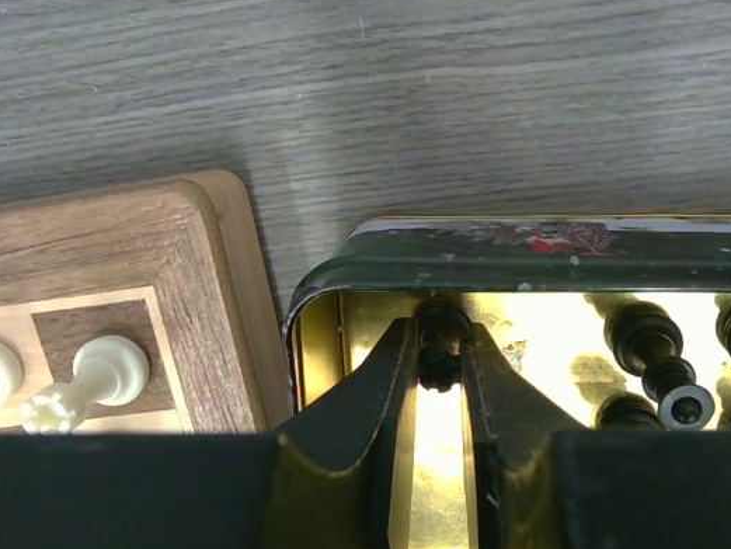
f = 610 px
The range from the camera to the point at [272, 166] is 0.168 meters.
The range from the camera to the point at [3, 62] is 0.173 meters.
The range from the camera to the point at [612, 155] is 0.151 meters.
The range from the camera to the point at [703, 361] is 0.159 meters.
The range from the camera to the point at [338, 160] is 0.165 meters.
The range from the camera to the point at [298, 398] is 0.125 meters.
